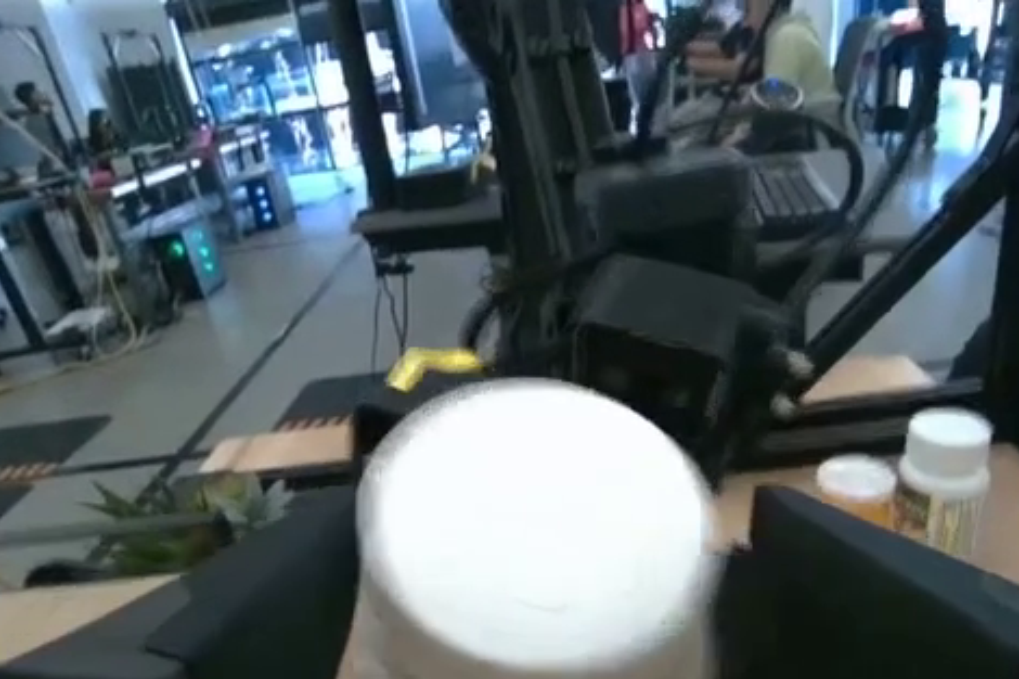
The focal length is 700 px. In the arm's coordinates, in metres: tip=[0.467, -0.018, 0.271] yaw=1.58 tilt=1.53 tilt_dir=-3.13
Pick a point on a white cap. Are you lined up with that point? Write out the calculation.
White cap: pixel (538, 502)
Going straight down, the gripper lands at: (562, 519)
Gap right in the image ≈ -0.003 m
Gap up in the image ≈ -0.004 m
Image right, in the arm's axes = (cos(yaw), sin(yaw)) = (cos(1.58), sin(1.58)) = (-0.009, 1.000)
Image up, in the arm's axes = (-sin(yaw), cos(yaw)) = (-1.000, -0.009)
Move = gap right × image right + gap up × image up = -0.003 × (-0.009, 1.000) + (-0.004) × (-1.000, -0.009) = (0.004, -0.003) m
Goal = tip + move = (0.467, -0.018) + (0.004, -0.003) = (0.471, -0.021) m
Length of the move = √(0.004² + (-0.003)²) = 0.005 m
Lined up (within 0.02 m)? 0.005 < 0.02, so yes
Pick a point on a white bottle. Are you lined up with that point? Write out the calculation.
White bottle: pixel (942, 467)
Going straight down, the gripper lands at: (562, 519)
Gap right in the image ≈ 0.231 m
Gap up in the image ≈ 0.279 m
Image right, in the arm's axes = (cos(yaw), sin(yaw)) = (cos(1.58), sin(1.58)) = (-0.009, 1.000)
Image up, in the arm's axes = (-sin(yaw), cos(yaw)) = (-1.000, -0.009)
Move = gap right × image right + gap up × image up = 0.231 × (-0.009, 1.000) + 0.279 × (-1.000, -0.009) = (-0.281, 0.228) m
Goal = tip + move = (0.467, -0.018) + (-0.281, 0.228) = (0.186, 0.210) m
Length of the move = √((-0.281)² + 0.228²) = 0.362 m
Lined up (within 0.02 m)? 0.362 ≥ 0.02, so no
